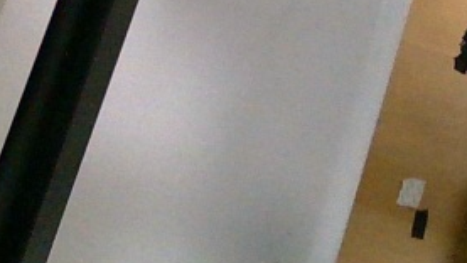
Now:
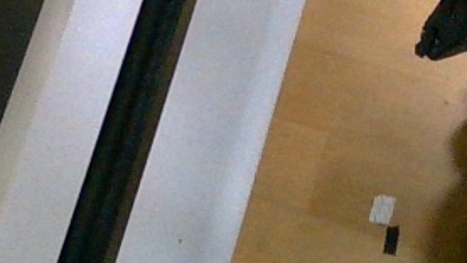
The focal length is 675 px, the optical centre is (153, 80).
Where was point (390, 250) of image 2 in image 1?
[418, 234]
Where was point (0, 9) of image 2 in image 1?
moved
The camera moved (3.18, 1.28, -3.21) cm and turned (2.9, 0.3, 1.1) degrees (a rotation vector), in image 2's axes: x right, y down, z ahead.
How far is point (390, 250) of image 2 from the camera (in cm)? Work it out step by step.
Same point in image 1: (418, 234)
Lens distortion: small
With the camera's turn undone = (418, 234) rotated by (-2.9, -0.3, -1.1) degrees = (421, 265)
Parallax in x = 421 - 390 = 31 px
Pixels from centre = 421 - 153 = 268 px
Depth = (focal length * move right - pixels from centre * move ahead) / parallax = (675 * 3.18 - 268 * (-3.21)) / 31 = (2146.5 - (-860.28)) / 31 = 3006.78 / 31 = 97.0 cm
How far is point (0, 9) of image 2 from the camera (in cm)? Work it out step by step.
Same point in image 1: it moved, so can't triangulate
Depth by eye ~ 10.6 cm
